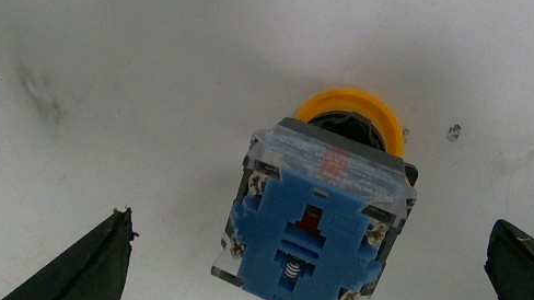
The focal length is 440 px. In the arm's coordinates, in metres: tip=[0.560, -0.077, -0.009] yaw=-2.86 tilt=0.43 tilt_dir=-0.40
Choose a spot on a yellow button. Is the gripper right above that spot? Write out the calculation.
Yellow button: at (318, 221)
Going straight down, the gripper lands at: (303, 215)
Gap right in the picture ≈ 0.006 m
Gap up in the picture ≈ 0.005 m
Picture right, in the arm's axes = (cos(yaw), sin(yaw)) = (cos(-2.86), sin(-2.86)) = (-0.961, -0.278)
Picture up, in the arm's axes = (-sin(yaw), cos(yaw)) = (0.278, -0.961)
Move = gap right × picture right + gap up × picture up = 0.006 × (-0.961, -0.278) + 0.005 × (0.278, -0.961) = (-0.004, -0.006) m
Target = tip + move = (0.560, -0.077) + (-0.004, -0.006) = (0.556, -0.083) m
Distance to move = √((-0.004)² + (-0.006)²) = 0.007 m
Lined up (within 0.02 m)? 0.007 < 0.02, so yes
